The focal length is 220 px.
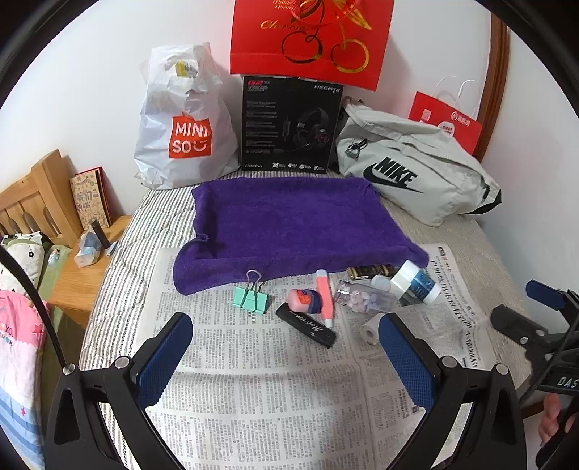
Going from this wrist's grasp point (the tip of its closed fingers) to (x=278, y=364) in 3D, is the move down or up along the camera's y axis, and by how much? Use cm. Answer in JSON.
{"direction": "down", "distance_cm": 9.3}

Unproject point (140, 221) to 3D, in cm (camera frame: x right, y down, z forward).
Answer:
(-28.8, -5.9, 36.9)

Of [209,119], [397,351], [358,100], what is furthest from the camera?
[358,100]

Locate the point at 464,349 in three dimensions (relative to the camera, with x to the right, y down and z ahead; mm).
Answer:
(275, 153, 235)

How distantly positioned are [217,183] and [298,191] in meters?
0.164

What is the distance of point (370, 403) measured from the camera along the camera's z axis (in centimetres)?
19.3

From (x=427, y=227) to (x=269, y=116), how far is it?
1.408ft

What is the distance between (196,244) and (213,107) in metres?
0.247

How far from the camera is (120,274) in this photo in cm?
28.4

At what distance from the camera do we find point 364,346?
9.77 inches

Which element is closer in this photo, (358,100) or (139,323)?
(139,323)

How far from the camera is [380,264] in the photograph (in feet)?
1.087

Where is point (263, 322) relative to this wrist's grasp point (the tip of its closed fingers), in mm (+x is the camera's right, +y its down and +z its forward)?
(-28, 54, 134)

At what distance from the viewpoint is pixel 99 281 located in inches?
17.81

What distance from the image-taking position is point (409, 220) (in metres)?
0.441

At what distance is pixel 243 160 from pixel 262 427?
1.676 feet

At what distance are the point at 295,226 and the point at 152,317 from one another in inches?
10.59

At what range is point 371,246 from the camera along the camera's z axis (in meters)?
0.366

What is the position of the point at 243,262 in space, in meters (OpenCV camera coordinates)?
(-0.055, 0.015, 0.281)

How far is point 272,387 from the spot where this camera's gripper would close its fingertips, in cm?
13.0

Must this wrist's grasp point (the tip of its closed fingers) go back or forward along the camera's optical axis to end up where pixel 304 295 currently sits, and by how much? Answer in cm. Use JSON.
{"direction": "forward", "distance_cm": 13.7}

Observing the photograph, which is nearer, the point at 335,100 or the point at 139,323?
the point at 139,323

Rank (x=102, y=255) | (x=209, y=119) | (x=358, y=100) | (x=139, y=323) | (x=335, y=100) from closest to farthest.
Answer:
(x=139, y=323) → (x=209, y=119) → (x=335, y=100) → (x=358, y=100) → (x=102, y=255)

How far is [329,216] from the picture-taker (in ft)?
1.342

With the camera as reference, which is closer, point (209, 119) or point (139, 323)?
point (139, 323)

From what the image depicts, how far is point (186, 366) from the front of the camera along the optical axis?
0.212 meters

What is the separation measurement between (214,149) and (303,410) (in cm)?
45.2
